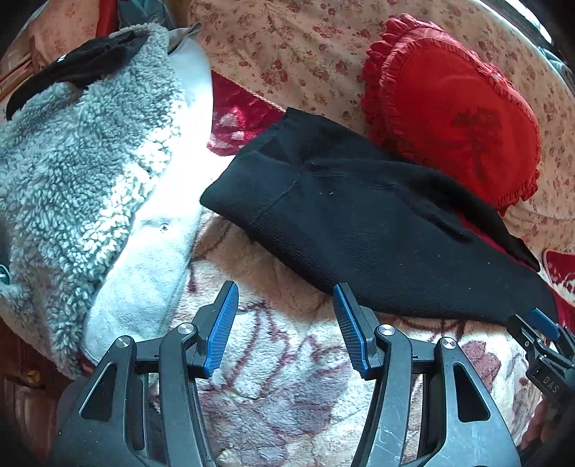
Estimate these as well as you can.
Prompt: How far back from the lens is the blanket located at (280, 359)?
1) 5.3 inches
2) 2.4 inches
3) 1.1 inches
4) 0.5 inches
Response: 1)

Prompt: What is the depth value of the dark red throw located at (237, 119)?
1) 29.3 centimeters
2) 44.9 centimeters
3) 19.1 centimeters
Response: 1)

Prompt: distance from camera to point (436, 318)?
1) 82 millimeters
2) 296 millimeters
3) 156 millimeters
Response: 3)

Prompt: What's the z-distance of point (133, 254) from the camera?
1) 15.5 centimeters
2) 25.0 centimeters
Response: 1)

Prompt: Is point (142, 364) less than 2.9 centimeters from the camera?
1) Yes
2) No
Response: 2)

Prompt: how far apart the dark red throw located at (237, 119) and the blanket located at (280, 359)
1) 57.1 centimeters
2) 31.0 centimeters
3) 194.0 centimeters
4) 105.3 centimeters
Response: 2)

